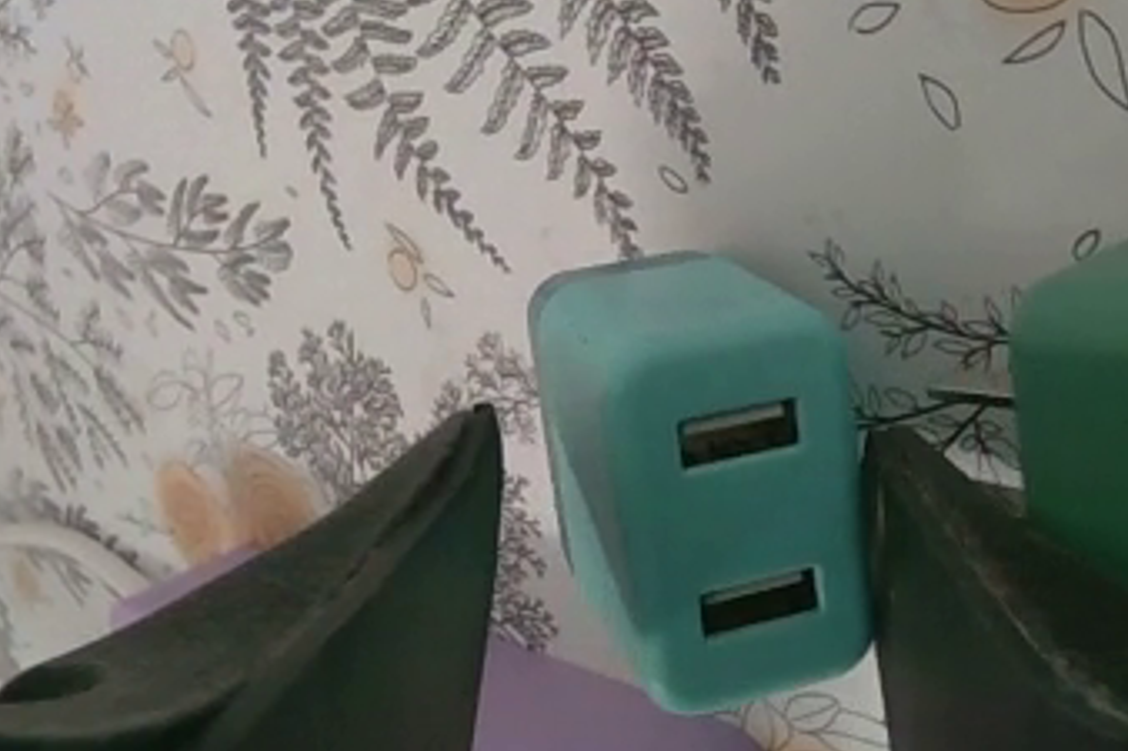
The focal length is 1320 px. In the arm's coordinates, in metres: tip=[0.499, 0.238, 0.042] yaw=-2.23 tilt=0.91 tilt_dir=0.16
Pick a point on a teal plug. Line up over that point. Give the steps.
Teal plug: at (705, 519)
Going straight down, the gripper lands at: (678, 447)
Error right in the image ≈ 0.013 m
Error up in the image ≈ -0.002 m
Image right, in the arm's axes = (cos(yaw), sin(yaw)) = (cos(-2.23), sin(-2.23)) = (-0.612, -0.790)
Image up, in the arm's axes = (-sin(yaw), cos(yaw)) = (0.790, -0.612)
Move = error right × image right + error up × image up = 0.013 × (-0.612, -0.790) + (-0.002) × (0.790, -0.612) = (-0.010, -0.009) m
New position = tip + move = (0.499, 0.238) + (-0.010, -0.009) = (0.489, 0.229) m
Distance to move = √((-0.010)² + (-0.009)²) = 0.013 m
Already lined up (within 0.02 m)? 0.013 < 0.02, so yes
